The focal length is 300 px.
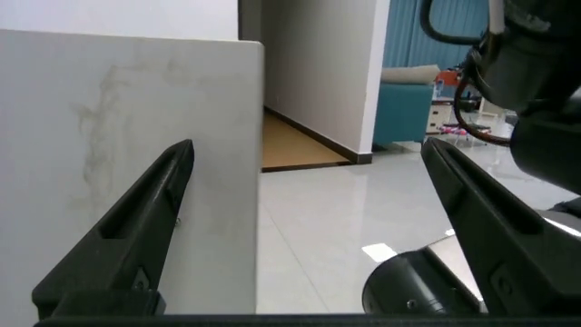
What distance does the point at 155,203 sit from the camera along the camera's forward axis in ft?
0.30

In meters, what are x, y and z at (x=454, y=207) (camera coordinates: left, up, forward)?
(-0.058, -0.014, 0.104)

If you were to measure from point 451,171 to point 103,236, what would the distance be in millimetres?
112

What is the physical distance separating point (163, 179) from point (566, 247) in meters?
0.12

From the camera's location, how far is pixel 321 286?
3.305 feet

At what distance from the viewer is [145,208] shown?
0.291ft

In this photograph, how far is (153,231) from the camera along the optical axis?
3.50 inches

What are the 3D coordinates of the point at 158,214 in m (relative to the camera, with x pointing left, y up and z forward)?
(0.041, -0.015, 0.092)

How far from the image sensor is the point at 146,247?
0.08 m

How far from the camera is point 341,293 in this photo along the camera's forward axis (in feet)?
3.24

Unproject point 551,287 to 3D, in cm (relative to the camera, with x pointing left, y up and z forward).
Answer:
(-5.8, -2.7, 6.5)

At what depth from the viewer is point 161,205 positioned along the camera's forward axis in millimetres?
95

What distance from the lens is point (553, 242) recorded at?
0.07 metres

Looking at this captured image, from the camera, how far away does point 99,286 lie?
0.07 m
